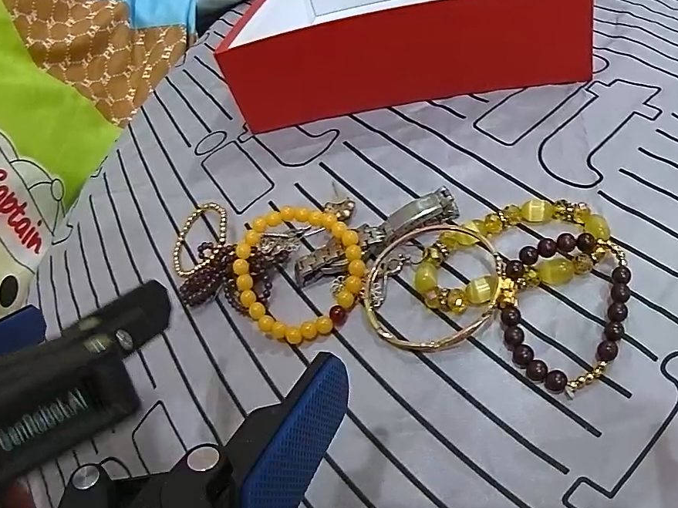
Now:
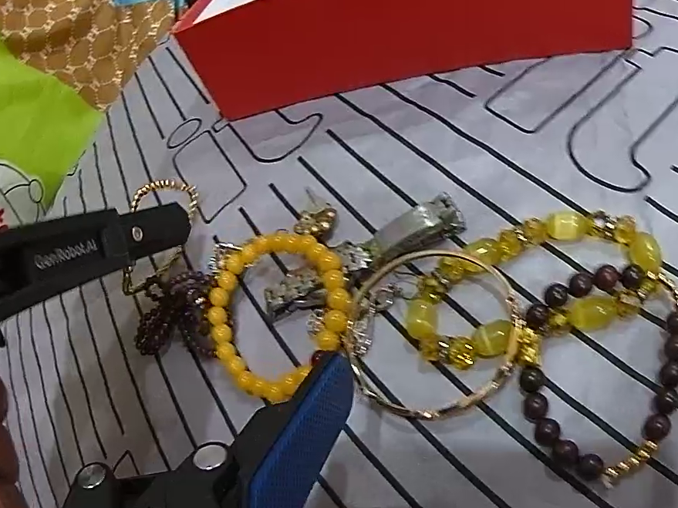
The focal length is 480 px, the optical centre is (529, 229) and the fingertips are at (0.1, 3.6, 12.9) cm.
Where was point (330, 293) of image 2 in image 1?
[350, 263]
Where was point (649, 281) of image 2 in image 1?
[599, 247]
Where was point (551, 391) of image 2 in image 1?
[525, 327]
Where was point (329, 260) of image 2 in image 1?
[350, 237]
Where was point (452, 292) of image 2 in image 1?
[448, 260]
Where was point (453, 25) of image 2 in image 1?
[446, 62]
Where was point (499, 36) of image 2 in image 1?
[484, 71]
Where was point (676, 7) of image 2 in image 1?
[630, 46]
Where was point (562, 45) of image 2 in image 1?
[535, 78]
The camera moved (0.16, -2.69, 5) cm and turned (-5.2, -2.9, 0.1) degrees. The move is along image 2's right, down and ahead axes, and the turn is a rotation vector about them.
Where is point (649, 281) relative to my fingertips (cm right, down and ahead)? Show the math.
Match in image 1: (599, 247)
Lens distortion: small
With the camera's turn undone = (599, 247) rotated by (5.2, 2.9, -0.1) degrees = (624, 203)
Parallax in y = 203 - 281 = -78 px
Pixels from centre = 203 - 229 = -26 px
Depth = (focal length * move down - pixels from centre * move ahead) / parallax = (480 * (-2.69) - (-26) * 5) / (-78) = (-1291.2 - (-130)) / (-78) = -1161.2 / (-78) = 14.9 cm
Right of the camera = (x - centre x) * depth / focal length = (649 - 529) * 14.9 / 480 = 3.7 cm
Down from the camera = (y - centre y) * depth / focal length = (281 - 229) * 14.9 / 480 = 1.6 cm
From the fingertips = (right, down, depth) - fingertips = (3.7, 1.6, 14.9) - (0.1, 3.6, 12.9) = (3.6, -2.0, 2.0) cm
Between the fingers? no
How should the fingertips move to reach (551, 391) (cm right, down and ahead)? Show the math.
Match in image 1: (525, 327)
Lens distortion: small
With the camera's turn undone = (525, 327) rotated by (5.2, 2.9, -0.1) degrees = (549, 282)
Parallax in y = 282 - 391 = -109 px
Pixels from centre = 282 - 229 = 53 px
Depth = (focal length * move down - pixels from centre * move ahead) / parallax = (480 * (-2.69) - 53 * 5) / (-109) = (-1291.2 - 265) / (-109) = -1556.2 / (-109) = 14.3 cm
Right of the camera: about 0.7 cm
Down from the camera: about 5.0 cm
From the fingertips = (right, down, depth) - fingertips = (0.7, 5.0, 14.3) - (0.1, 3.6, 12.9) = (0.6, 1.4, 1.4) cm
Between the fingers? maybe
